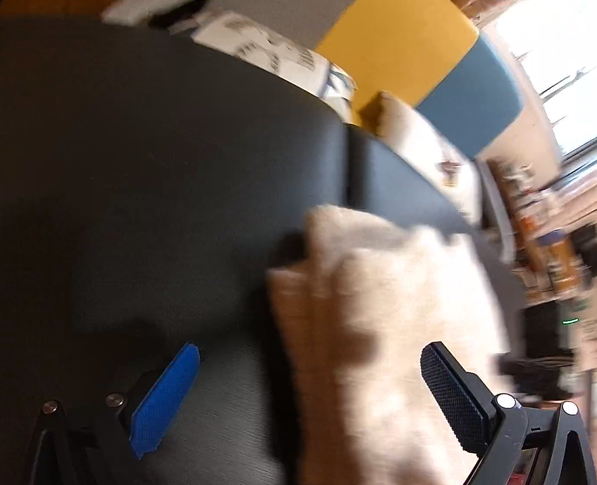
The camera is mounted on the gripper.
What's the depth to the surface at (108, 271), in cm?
Around 12.8 centimeters.
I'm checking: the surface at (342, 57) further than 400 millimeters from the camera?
Yes.
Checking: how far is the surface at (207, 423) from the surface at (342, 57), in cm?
Around 89.0 centimeters.
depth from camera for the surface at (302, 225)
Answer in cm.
Around 21.6 centimeters.
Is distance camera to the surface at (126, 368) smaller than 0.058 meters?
No.
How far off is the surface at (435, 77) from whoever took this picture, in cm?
Around 68.7 centimeters.
